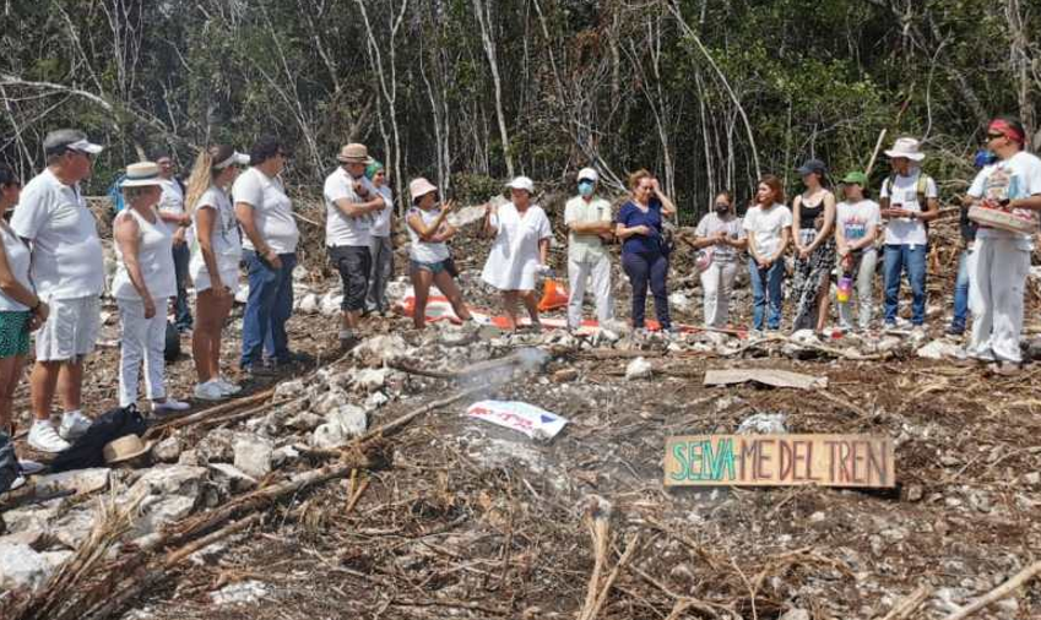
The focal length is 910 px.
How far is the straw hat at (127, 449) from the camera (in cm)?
450.0
